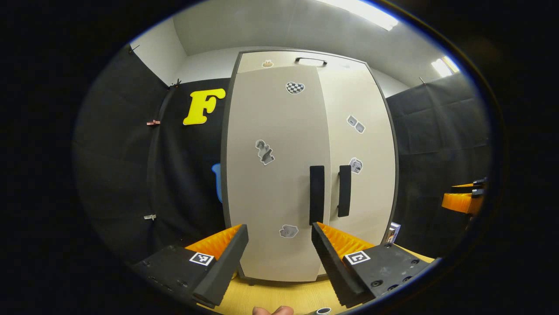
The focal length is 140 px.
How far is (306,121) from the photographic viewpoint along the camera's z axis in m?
0.28

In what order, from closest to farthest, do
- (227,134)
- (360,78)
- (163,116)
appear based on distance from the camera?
(227,134), (360,78), (163,116)

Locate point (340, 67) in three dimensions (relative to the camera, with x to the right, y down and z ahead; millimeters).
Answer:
(224, -375, 363)

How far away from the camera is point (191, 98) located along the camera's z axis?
80.3 cm

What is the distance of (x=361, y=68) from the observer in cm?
36.3

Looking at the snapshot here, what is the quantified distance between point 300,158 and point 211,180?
0.73m

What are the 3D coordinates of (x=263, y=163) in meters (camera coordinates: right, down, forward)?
(-0.031, 0.011, 0.281)

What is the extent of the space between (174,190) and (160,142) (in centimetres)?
38.7

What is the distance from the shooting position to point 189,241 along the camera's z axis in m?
0.70

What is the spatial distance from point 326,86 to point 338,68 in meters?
0.14

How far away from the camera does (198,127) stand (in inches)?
31.74

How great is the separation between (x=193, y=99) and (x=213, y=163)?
58.3cm

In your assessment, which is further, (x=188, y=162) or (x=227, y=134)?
(x=188, y=162)

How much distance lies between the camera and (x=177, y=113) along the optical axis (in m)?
0.77

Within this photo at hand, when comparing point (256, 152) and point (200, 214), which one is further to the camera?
point (200, 214)

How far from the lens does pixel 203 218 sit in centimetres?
76.6

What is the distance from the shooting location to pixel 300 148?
0.27 m
